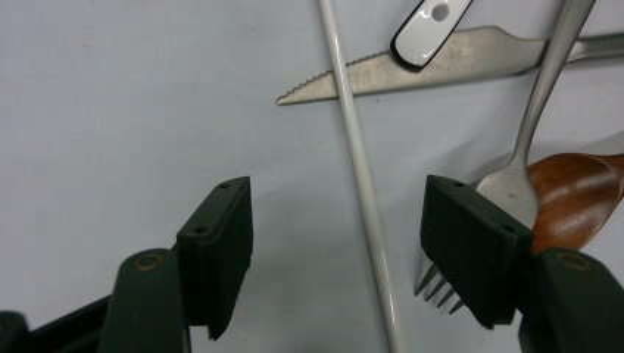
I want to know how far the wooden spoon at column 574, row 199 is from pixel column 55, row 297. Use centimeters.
20.1 cm.
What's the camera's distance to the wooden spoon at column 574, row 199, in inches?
4.8 in.
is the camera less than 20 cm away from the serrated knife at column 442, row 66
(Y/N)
Y.
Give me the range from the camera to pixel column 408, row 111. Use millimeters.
131 mm.
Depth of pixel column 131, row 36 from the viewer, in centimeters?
12.0 cm.
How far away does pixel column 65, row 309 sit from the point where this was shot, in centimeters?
11.9 cm.
